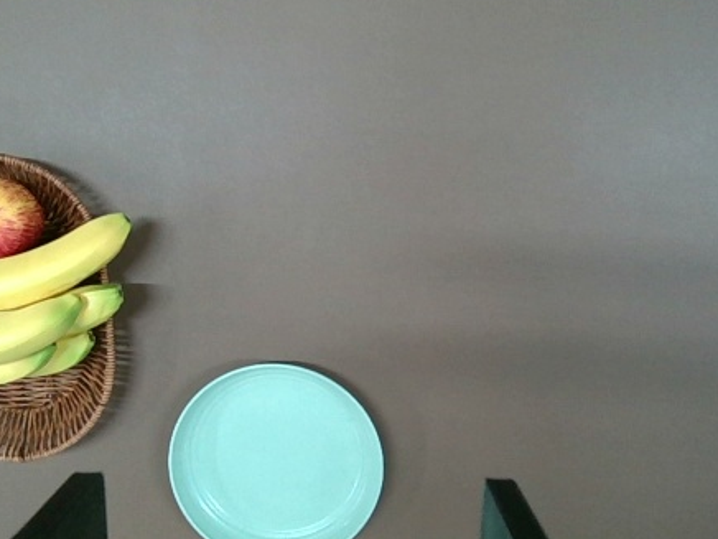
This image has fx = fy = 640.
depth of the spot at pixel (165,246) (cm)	57.7
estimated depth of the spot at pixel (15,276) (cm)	49.5
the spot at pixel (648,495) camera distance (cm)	61.4
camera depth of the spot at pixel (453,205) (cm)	57.4
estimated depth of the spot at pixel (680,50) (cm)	55.7
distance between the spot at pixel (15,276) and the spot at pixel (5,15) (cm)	23.7
